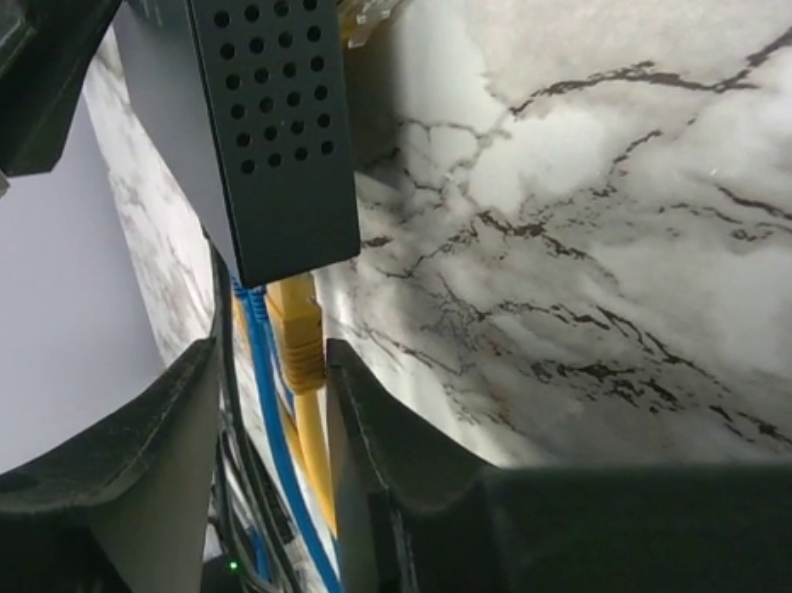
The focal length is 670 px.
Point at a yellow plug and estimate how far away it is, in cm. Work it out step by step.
Position in the image: (299, 332)
Opposite edges: (276, 340), (322, 330)
Apparent size = √((322 − 276)² + (340 − 330)²) = 47 px
Physical size ≈ 1.0 cm
Distance = focal length × physical size / apparent size = 670 × 1.0 / 47 = 14.3 cm
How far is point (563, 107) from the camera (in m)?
0.093
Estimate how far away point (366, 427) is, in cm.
9.3
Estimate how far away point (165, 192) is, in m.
0.392
